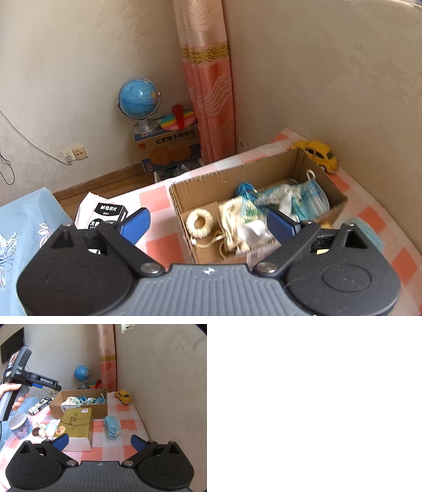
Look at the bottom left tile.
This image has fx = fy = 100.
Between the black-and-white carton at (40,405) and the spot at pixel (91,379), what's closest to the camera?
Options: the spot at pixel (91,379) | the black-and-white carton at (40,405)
the black-and-white carton at (40,405)

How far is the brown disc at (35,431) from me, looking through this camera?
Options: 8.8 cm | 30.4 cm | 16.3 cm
30.4 cm

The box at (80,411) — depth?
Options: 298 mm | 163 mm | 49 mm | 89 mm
298 mm

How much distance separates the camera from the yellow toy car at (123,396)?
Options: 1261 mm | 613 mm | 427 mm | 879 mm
427 mm

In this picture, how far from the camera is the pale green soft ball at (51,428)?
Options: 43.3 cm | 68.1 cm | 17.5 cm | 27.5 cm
27.5 cm

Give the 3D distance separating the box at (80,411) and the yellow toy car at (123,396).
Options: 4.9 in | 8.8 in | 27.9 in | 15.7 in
8.8 in

